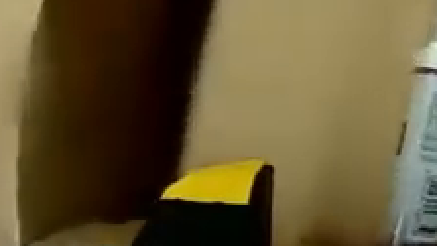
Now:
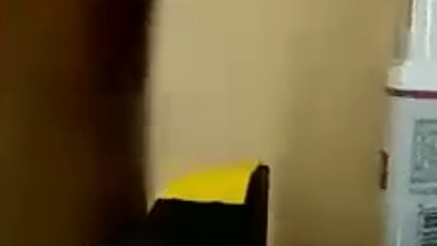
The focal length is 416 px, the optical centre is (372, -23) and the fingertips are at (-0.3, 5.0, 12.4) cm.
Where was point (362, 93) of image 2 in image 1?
[392, 72]
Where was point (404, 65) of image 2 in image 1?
[431, 48]
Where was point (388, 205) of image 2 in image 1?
[400, 169]
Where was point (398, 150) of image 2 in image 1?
[416, 120]
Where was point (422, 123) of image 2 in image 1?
out of view
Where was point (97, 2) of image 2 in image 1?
out of view
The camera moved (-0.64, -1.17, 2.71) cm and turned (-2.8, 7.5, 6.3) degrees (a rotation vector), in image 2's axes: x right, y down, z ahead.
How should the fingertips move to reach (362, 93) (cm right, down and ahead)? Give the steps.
In image 1: (392, 72)
Lens distortion: small
Without the rotation = (392, 72) rotated by (2.8, -7.5, -6.3) degrees = (347, 51)
Disparity in y = 51 − 93 = -42 px
Pixels from centre = 51 − (-23) = 74 px
Depth = (focal length × move down − pixels from centre × move ahead) ÷ disparity = (416 × (-1.17) − 74 × 2.71) ÷ (-42) = (-486.72 − 200.54) ÷ (-42) = -687.26 ÷ (-42) = 16.4 cm
Right of the camera = (x − centre x) × depth ÷ focal length = (362 − 372) × 16.4 ÷ 416 = -0.4 cm
Down from the camera = (y − centre y) × depth ÷ focal length = (93 − (-23)) × 16.4 ÷ 416 = 4.6 cm
From the fingertips = (right, down, depth) − fingertips = (-0.4, 4.6, 16.4) − (-0.3, 5.0, 12.4) = (-0.1, -0.4, 4.0) cm
Between the fingers? no
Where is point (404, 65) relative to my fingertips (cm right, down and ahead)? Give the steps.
In image 1: (431, 48)
Lens distortion: small
Without the rotation = (431, 48) rotated by (2.8, -7.5, -6.3) degrees = (382, 23)
Disparity in y = 23 − 65 = -42 px
Pixels from centre = 23 − (-23) = 46 px
Depth = (focal length × move down − pixels from centre × move ahead) ÷ disparity = (416 × (-1.17) − 46 × 2.71) ÷ (-42) = (-486.72 − 124.66) ÷ (-42) = -611.38 ÷ (-42) = 14.6 cm
Right of the camera = (x − centre x) × depth ÷ focal length = (404 − 372) × 14.6 ÷ 416 = 1.1 cm
Down from the camera = (y − centre y) × depth ÷ focal length = (65 − (-23)) × 14.6 ÷ 416 = 3.1 cm
From the fingertips = (right, down, depth) − fingertips = (1.1, 3.1, 14.6) − (-0.3, 5.0, 12.4) = (1.4, -1.9, 2.2) cm
Between the fingers? no
